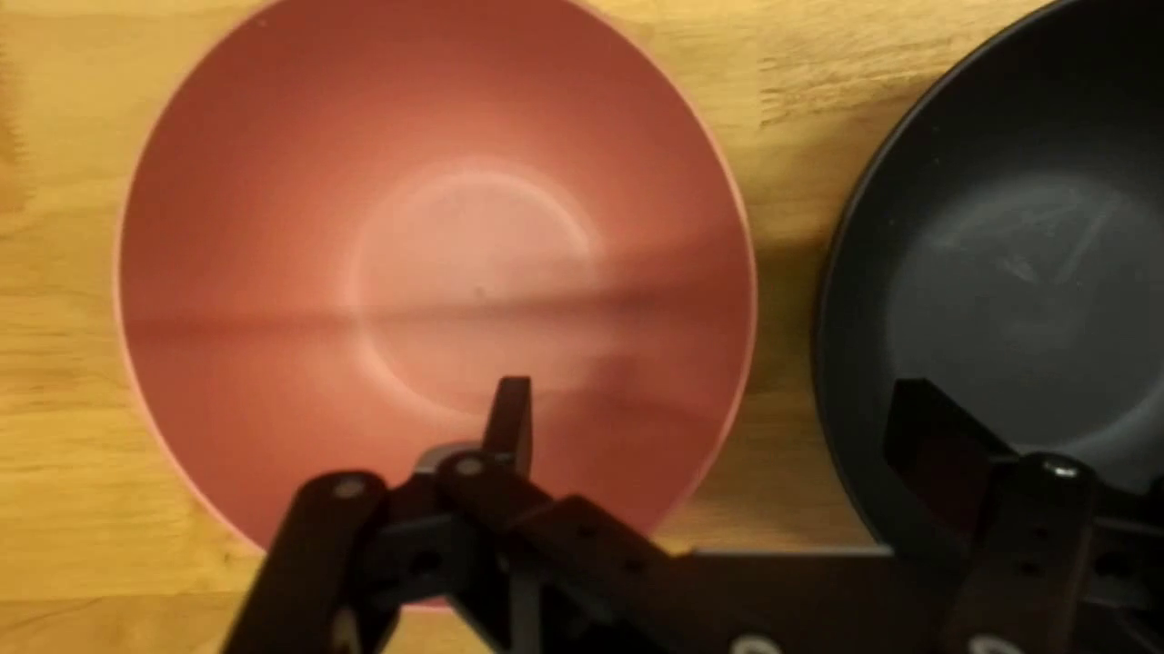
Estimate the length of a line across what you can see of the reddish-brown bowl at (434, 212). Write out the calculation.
True span: about 16.9 cm
Edges: (118, 280), (750, 253)
Span in the image = sqrt((750 - 118)^2 + (280 - 253)^2) = 633 px
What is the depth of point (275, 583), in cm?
8.7
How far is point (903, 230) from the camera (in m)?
0.214
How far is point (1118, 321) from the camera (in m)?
0.215
